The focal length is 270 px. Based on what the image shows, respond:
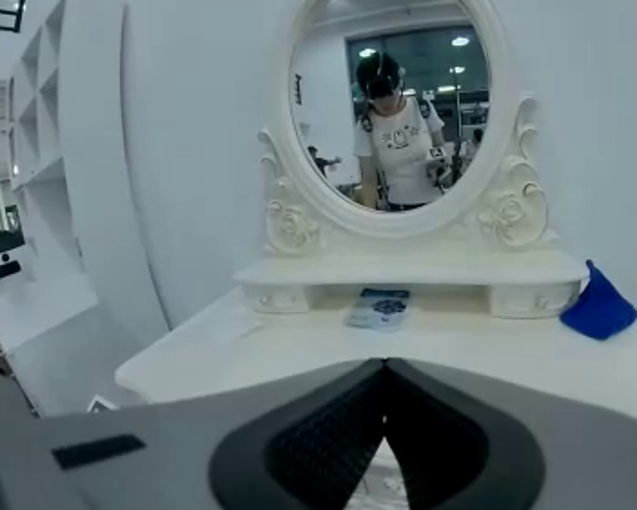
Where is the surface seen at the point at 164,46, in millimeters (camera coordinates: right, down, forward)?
(-548, -656, 735)

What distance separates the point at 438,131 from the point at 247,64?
516 millimetres

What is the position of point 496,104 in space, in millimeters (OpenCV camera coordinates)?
(341, -297, 414)

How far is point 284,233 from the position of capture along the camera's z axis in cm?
69.7

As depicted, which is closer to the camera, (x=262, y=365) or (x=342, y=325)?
(x=262, y=365)

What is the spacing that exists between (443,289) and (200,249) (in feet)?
2.465

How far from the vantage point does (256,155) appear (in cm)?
69.3

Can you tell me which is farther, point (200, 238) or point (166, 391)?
point (200, 238)

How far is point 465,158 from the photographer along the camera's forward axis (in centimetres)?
49.3

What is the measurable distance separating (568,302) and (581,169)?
275 mm

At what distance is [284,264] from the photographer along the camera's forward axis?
68.0 centimetres

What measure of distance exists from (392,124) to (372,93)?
8.4 centimetres

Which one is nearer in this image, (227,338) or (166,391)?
(166,391)

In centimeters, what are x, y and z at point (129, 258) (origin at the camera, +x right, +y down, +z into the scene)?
(-72.8, 2.7, 100.7)

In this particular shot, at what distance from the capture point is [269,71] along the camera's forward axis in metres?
0.591

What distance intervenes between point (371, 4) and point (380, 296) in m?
0.672

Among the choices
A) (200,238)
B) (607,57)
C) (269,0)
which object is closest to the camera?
(607,57)

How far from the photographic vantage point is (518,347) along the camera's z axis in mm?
363

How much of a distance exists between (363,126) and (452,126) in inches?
7.78

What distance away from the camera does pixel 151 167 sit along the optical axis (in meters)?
0.909

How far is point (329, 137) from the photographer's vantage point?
0.604m

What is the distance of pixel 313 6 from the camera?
0.490 m

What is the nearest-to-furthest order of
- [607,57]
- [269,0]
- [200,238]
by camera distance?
1. [607,57]
2. [269,0]
3. [200,238]
